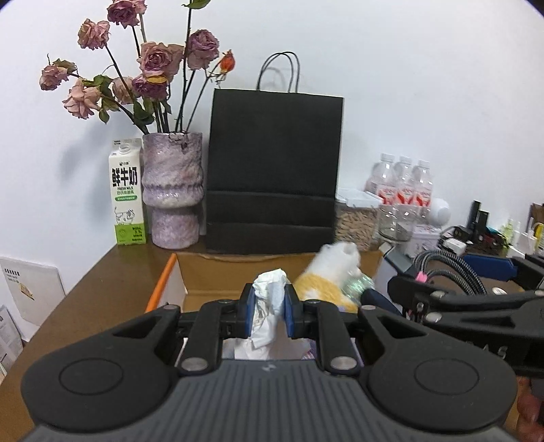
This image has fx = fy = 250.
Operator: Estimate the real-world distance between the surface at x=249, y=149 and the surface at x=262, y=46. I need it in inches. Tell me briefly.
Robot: Straight line: 10.7 inches.
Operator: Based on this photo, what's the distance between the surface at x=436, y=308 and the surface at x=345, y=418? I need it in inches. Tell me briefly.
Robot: About 3.8 inches, straight-line.
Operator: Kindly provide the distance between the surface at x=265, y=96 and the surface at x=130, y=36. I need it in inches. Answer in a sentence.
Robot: The distance is about 16.4 inches.
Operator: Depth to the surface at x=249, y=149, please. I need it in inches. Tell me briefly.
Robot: About 18.0 inches from the camera.
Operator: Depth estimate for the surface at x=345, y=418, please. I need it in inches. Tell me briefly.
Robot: Depth: 1.5 inches.
